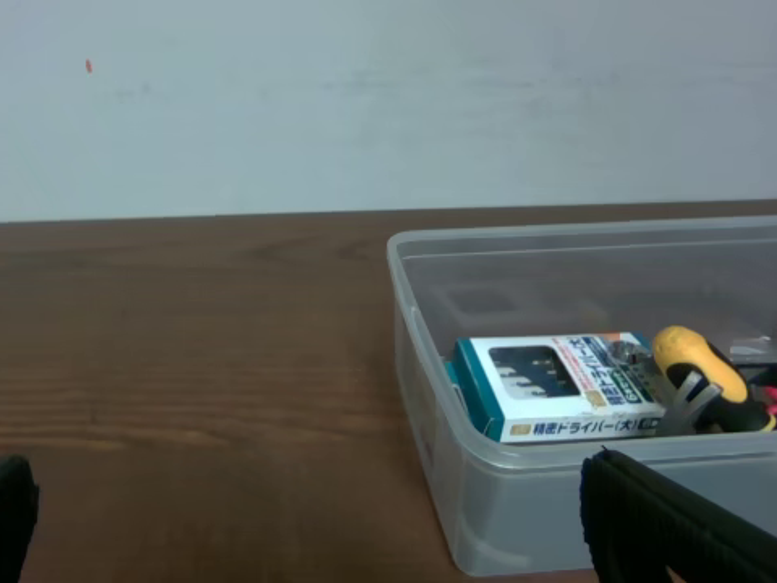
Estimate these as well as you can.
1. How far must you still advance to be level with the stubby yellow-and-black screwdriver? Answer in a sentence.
The stubby yellow-and-black screwdriver lies ahead of the gripper tips, along the gripper axis, by 6.4 in.
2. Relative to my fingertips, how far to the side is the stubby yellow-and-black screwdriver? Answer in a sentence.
To be in line with the stubby yellow-and-black screwdriver, the fingertips should slide 7.6 in right.
